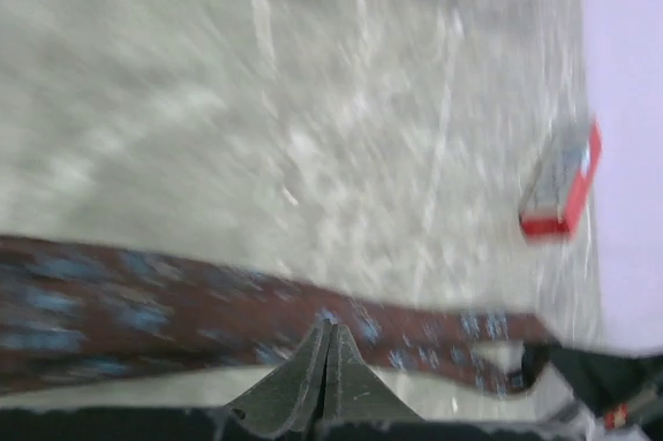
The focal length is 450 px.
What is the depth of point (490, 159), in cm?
47.1
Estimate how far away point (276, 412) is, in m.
0.076
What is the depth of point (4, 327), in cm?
18.2
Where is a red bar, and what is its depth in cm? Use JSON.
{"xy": [560, 185], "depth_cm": 51.2}
